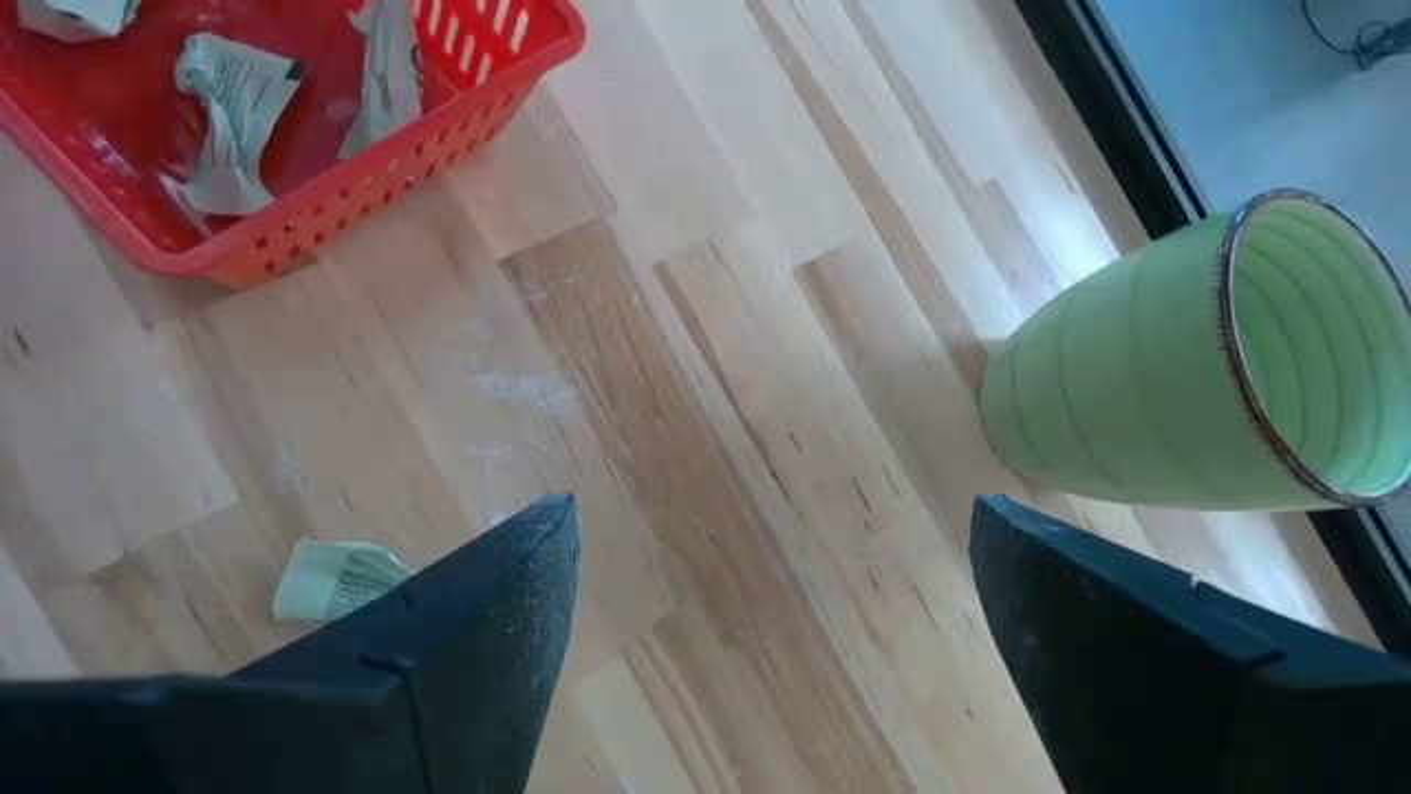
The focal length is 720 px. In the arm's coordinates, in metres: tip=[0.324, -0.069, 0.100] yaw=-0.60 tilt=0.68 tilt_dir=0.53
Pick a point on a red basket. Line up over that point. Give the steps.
Red basket: at (100, 120)
Going straight down, the gripper lands at: (626, 551)
Gap right in the picture ≈ -0.144 m
Gap up in the picture ≈ 0.105 m
Picture right, in the arm's axes = (cos(yaw), sin(yaw)) = (cos(-0.60), sin(-0.60)) = (0.825, -0.565)
Picture up, in the arm's axes = (-sin(yaw), cos(yaw)) = (0.565, 0.825)
Move = gap right × picture right + gap up × picture up = -0.144 × (0.825, -0.565) + 0.105 × (0.565, 0.825) = (-0.059, 0.168) m
Goal = tip + move = (0.324, -0.069) + (-0.059, 0.168) = (0.265, 0.099) m
Length of the move = √((-0.059)² + 0.168²) = 0.178 m
Lined up to begin with (within 0.02 m)? 0.178 ≥ 0.02, so no
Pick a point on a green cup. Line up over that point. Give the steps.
Green cup: at (1198, 387)
Going straight down, the gripper lands at: (626, 551)
Gap right in the picture ≈ 0.128 m
Gap up in the picture ≈ 0.040 m
Picture right, in the arm's axes = (cos(yaw), sin(yaw)) = (cos(-0.60), sin(-0.60)) = (0.825, -0.565)
Picture up, in the arm's axes = (-sin(yaw), cos(yaw)) = (0.565, 0.825)
Move = gap right × picture right + gap up × picture up = 0.128 × (0.825, -0.565) + 0.040 × (0.565, 0.825) = (0.128, -0.039) m
Goal = tip + move = (0.324, -0.069) + (0.128, -0.039) = (0.452, -0.108) m
Length of the move = √(0.128² + (-0.039)²) = 0.134 m
Lined up to begin with (within 0.02 m)? 0.134 ≥ 0.02, so no
